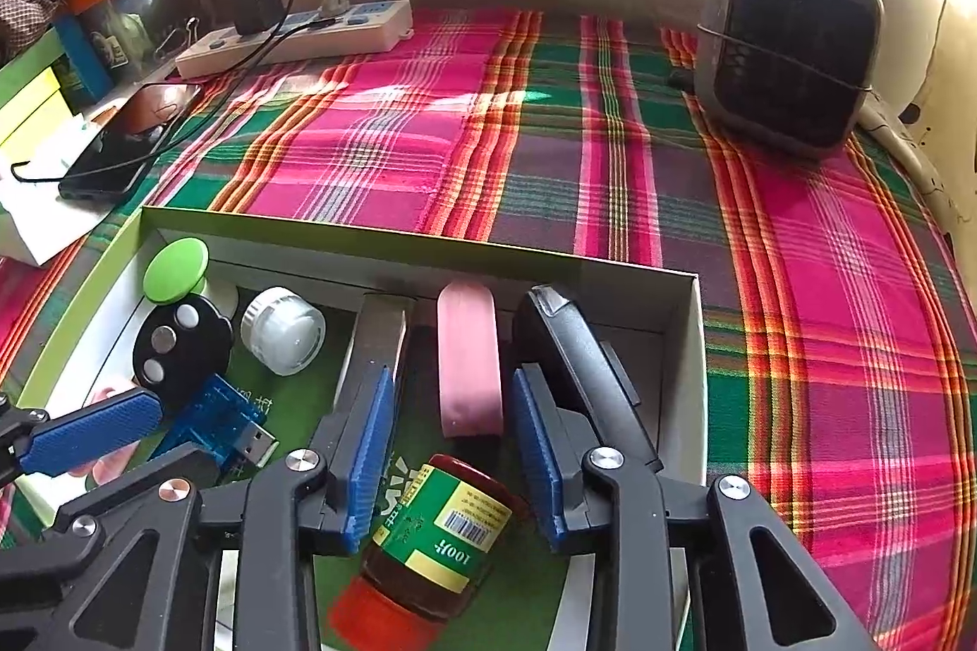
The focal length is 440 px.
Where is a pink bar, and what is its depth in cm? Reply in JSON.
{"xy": [470, 367], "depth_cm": 12.3}
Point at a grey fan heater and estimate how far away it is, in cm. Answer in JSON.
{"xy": [787, 42], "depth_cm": 16.3}
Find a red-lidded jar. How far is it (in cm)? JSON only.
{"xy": [431, 550], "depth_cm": 8.5}
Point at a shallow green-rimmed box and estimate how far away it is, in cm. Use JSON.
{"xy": [681, 353], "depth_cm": 12.0}
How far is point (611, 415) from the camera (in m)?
0.105
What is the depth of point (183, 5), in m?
0.446
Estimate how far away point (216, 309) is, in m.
0.152
